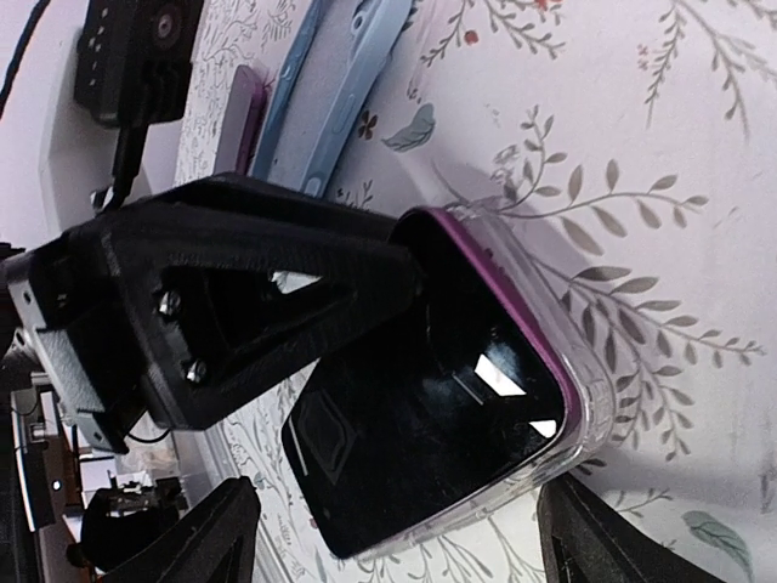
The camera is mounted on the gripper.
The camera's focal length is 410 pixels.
Gripper-frame vertical error to the light blue case @ [293, 126]?
(a) 8 cm up
(b) 8 cm down
a
How far should the hand move laterally to line up with the light blue case @ [293, 126]?
(a) 5 cm to the left
(b) 5 cm to the right
a
how do i move the hand so it points straight at the purple phone @ [240, 124], left/right and up/down
(a) 10 cm to the left / 8 cm down
(b) 10 cm to the right / 8 cm down
(c) 10 cm to the right / 8 cm up
(d) 10 cm to the left / 8 cm up
d
Tell me how much farther the gripper must advance to line up with the purple phone @ [240, 124].
(a) 5 cm
(b) 8 cm
(c) 13 cm
(d) 22 cm
d
camera to the light blue case @ [293, 126] distance pls
(a) 20 cm
(b) 44 cm
a
